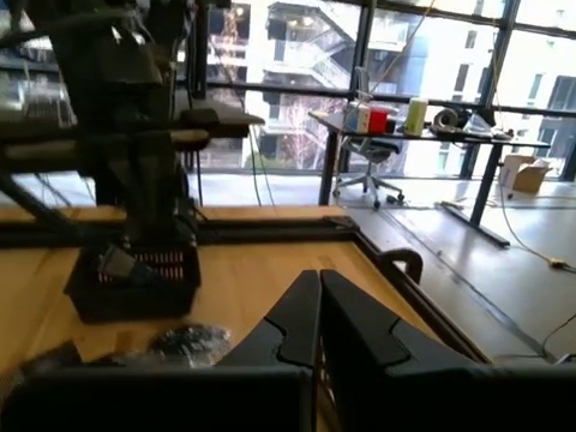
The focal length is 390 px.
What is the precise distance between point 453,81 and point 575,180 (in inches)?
86.31

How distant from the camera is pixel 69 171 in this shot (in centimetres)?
32.6

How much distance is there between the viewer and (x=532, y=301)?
86.16 inches

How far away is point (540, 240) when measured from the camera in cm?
300.1

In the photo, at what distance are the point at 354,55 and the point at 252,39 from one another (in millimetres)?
952

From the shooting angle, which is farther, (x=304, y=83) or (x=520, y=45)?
(x=520, y=45)

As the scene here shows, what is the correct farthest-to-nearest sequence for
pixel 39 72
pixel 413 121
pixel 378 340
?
1. pixel 39 72
2. pixel 413 121
3. pixel 378 340

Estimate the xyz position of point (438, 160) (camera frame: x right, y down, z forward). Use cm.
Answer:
(153.2, -56.7, 395.2)

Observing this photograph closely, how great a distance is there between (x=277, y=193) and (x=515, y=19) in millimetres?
2891

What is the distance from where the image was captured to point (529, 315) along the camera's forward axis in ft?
6.749

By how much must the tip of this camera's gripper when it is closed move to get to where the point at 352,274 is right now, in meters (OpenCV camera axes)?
(0.097, 0.079, 0.539)

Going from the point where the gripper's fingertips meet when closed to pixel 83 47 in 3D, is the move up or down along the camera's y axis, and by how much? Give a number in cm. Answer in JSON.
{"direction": "up", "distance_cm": 15.5}

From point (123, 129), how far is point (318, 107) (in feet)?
11.460

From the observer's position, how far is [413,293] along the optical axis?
58.8 cm

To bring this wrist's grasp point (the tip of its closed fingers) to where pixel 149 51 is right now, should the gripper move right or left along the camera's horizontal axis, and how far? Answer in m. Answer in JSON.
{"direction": "left", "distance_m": 0.122}

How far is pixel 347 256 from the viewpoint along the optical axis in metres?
0.706

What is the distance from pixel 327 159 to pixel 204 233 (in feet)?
6.860

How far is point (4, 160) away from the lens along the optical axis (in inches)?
11.52

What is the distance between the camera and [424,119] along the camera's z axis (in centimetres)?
241.1

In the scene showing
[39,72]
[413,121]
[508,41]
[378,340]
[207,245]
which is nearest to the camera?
[378,340]

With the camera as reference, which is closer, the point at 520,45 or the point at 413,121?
the point at 413,121

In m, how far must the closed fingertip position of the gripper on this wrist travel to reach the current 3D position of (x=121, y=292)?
0.409

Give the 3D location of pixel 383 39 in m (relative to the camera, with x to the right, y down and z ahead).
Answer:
(0.880, -1.635, 3.576)

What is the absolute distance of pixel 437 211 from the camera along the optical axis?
3.405 m

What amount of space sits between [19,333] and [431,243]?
8.917 feet

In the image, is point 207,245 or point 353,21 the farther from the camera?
point 353,21

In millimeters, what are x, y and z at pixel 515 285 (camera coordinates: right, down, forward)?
(1379, 420, 2347)
